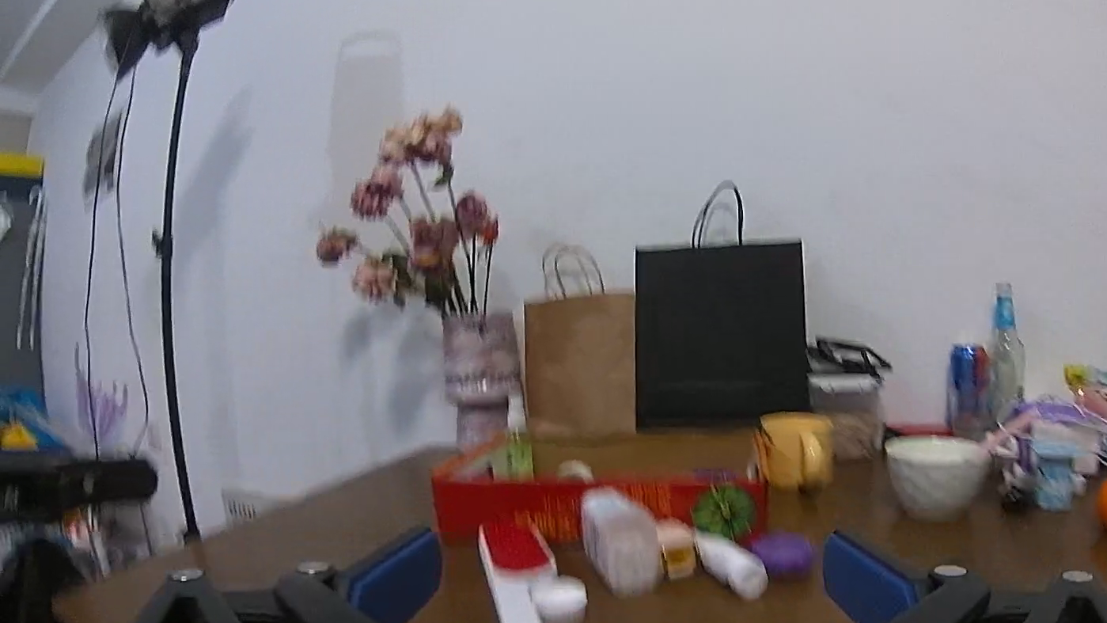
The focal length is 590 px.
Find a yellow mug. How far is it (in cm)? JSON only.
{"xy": [793, 442], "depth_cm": 71.2}
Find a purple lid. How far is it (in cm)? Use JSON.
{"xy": [784, 553], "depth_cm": 46.5}
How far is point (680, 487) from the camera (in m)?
0.53
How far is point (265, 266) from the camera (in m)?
1.19
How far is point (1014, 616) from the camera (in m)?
0.07
